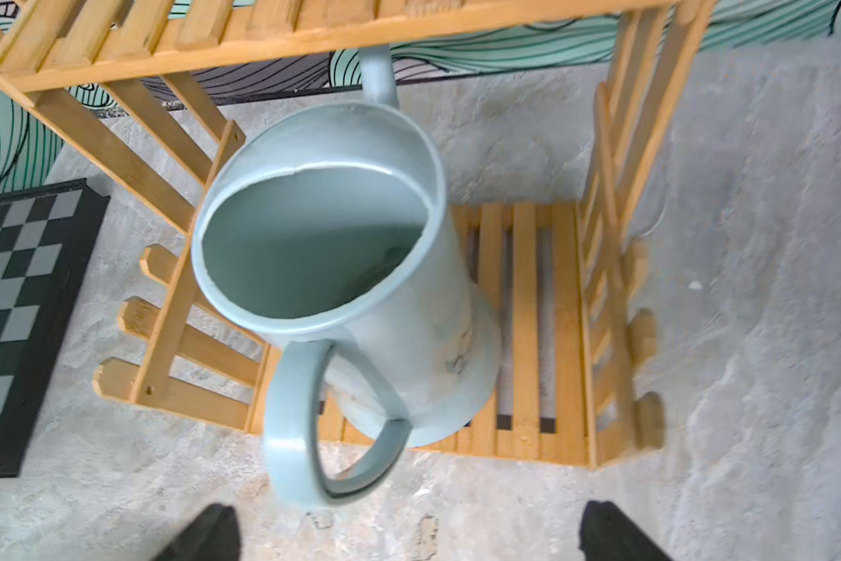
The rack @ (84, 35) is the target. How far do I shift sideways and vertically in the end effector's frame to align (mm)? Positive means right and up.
[-146, 92]
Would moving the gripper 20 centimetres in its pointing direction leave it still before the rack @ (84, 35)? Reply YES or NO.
NO
